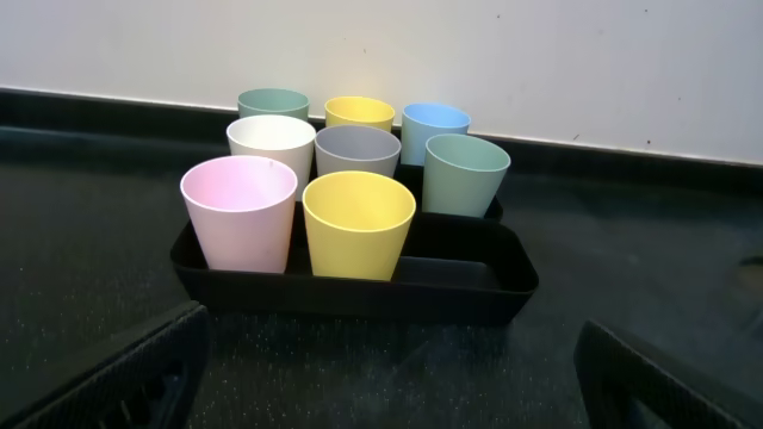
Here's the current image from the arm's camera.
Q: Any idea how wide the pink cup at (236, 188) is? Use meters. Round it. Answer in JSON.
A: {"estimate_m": 0.06}
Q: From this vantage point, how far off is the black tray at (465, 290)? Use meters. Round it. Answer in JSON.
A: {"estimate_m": 0.25}
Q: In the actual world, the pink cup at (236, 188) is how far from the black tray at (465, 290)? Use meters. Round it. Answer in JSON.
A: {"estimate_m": 0.18}
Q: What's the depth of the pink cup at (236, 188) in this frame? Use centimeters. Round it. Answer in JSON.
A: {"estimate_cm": 28}
